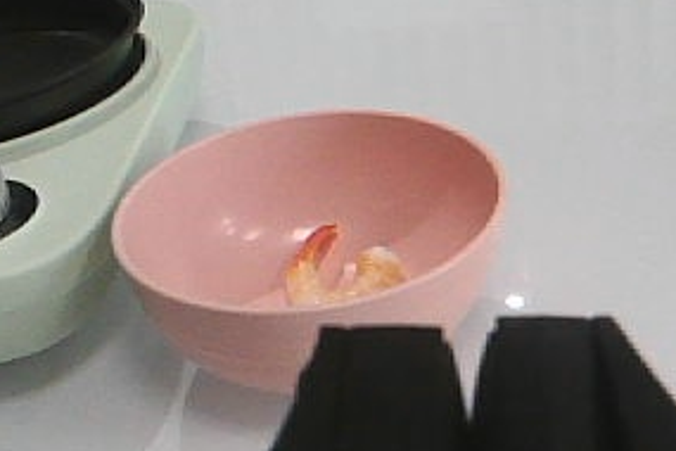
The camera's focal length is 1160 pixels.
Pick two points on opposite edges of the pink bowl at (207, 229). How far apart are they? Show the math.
Real span: about 12.7 cm
Opposite edges: (143, 301), (500, 172)
Span in pixels = sqrt((500 - 143)^2 + (301 - 172)^2) = 380 px
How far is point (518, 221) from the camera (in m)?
0.49
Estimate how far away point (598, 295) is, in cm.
43.7
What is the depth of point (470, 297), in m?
0.37
